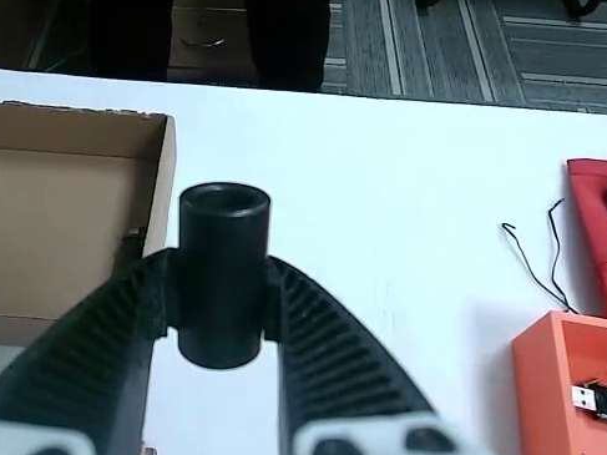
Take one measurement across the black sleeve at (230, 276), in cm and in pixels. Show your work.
Real size ≈ 2.3 cm
Endpoints: (176, 272), (266, 280)
Size in pixels = √((266 − 176)² + (280 − 272)²) = 90 px
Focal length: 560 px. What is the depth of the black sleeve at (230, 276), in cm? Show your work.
Depth = focal length × real size / size in pixels = 560 × 2.3 / 90 = 14.3 cm
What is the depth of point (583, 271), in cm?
37.9
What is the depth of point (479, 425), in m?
0.323
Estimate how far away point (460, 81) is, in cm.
134.8
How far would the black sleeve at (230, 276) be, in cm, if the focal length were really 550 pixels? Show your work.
Depth = focal length × real size / size in pixels = 550 × 2.3 / 90 = 14.1 cm
